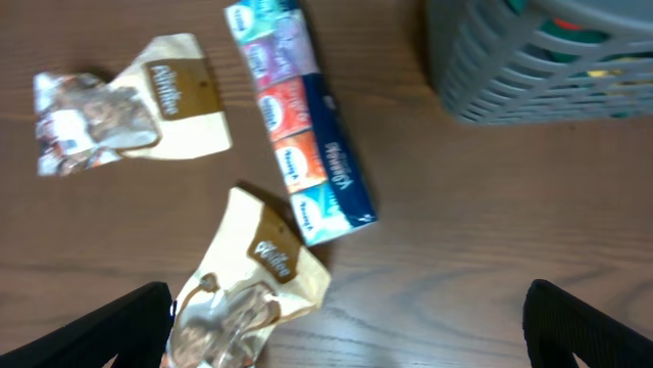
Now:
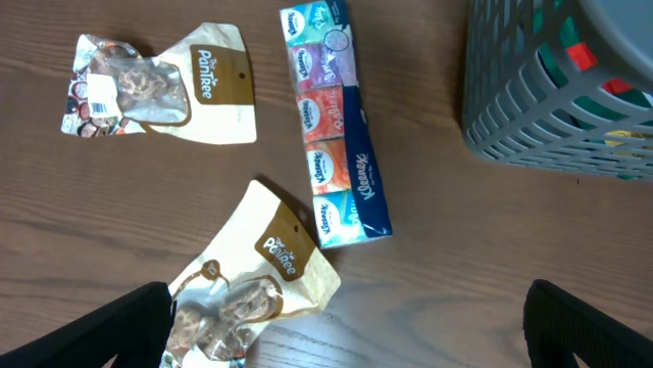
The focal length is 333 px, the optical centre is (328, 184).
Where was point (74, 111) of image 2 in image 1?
[48, 152]
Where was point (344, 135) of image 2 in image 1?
[312, 126]
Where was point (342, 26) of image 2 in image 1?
[289, 12]
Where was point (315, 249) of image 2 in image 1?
[302, 248]
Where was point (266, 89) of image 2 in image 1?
[233, 92]
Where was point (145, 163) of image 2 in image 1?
[128, 189]
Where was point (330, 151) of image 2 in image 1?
[299, 146]
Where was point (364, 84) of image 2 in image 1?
[328, 67]
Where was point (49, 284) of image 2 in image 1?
[61, 322]
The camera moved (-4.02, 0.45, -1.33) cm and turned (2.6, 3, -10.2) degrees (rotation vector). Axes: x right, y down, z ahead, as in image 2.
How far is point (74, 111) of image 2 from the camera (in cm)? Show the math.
Same point in image 1: (48, 152)
Lens distortion: small
Without the rotation = (48, 152) rotated by (-2.6, -3, 10.2) degrees = (28, 113)
Shift in x = 28 − 74 = -46 px
Pixels from centre = 28 − 328 = -300 px
Depth = (focal length × move right − pixels from centre × move ahead) ÷ shift = (333 × (-4.02) − (-300) × (-1.33)) ÷ (-46) = (-1338.66 − 399) ÷ (-46) = -1737.66 ÷ (-46) = 37.8 cm
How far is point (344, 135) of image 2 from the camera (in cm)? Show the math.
Same point in image 1: (312, 126)
Lens distortion: small
Without the rotation = (312, 126) rotated by (-2.6, -3, 10.2) degrees = (304, 138)
Shift in x = 304 − 344 = -40 px
Pixels from centre = 304 − 328 = -24 px
Depth = (focal length × move right − pixels from centre × move ahead) ÷ shift = (333 × (-4.02) − (-24) × (-1.33)) ÷ (-40) = (-1338.66 − 31.92) ÷ (-40) = -1370.58 ÷ (-40) = 34.3 cm
